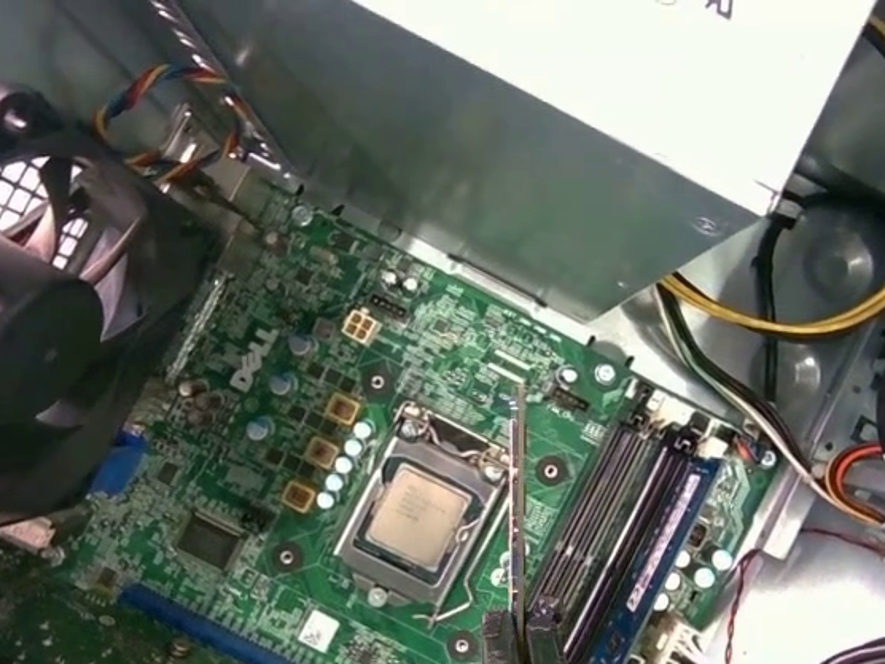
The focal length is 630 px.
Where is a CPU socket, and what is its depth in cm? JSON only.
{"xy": [438, 481], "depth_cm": 23.9}
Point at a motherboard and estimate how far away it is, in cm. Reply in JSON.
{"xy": [303, 542], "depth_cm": 24.1}
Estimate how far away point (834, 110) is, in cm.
21.6
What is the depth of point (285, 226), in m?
0.245
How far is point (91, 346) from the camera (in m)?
0.158
